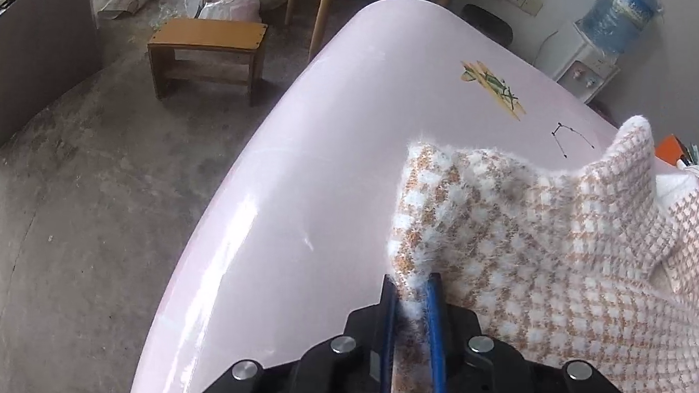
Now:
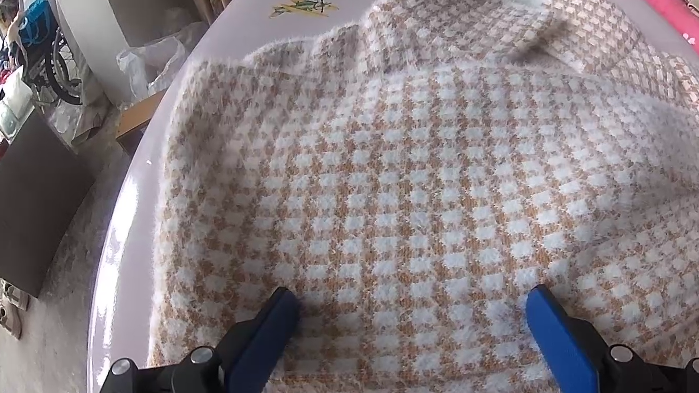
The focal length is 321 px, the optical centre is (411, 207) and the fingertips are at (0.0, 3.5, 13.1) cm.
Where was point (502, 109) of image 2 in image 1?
[658, 336]
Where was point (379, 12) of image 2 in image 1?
[597, 182]
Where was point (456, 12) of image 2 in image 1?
[635, 207]
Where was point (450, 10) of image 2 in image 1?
[633, 202]
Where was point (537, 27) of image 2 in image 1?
[671, 245]
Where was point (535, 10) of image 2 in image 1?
[669, 220]
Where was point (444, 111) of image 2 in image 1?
[637, 334]
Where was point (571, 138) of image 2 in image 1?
[680, 363]
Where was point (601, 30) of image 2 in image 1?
[696, 255]
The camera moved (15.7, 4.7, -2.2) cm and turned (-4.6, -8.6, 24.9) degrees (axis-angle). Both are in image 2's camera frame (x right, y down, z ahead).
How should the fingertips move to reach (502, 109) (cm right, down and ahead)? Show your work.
Match in image 1: (658, 336)
Lens distortion: too large to triangulate
Depth ≈ 15.9 cm
Right of the camera ≈ 4.8 cm
Down from the camera ≈ -5.2 cm
From the fingertips = (right, down, depth) − fingertips = (4.8, -5.2, 15.9) − (0.0, 3.5, 13.1) = (4.8, -8.7, 2.8) cm
Between the fingers? no
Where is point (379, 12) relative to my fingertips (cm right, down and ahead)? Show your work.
Match in image 1: (597, 182)
Lens distortion: too large to triangulate
Depth ≈ 19.6 cm
Right of the camera ≈ -2.3 cm
Down from the camera ≈ -13.8 cm
From the fingertips = (right, down, depth) − fingertips = (-2.3, -13.8, 19.6) − (0.0, 3.5, 13.1) = (-2.3, -17.3, 6.5) cm
Between the fingers? no
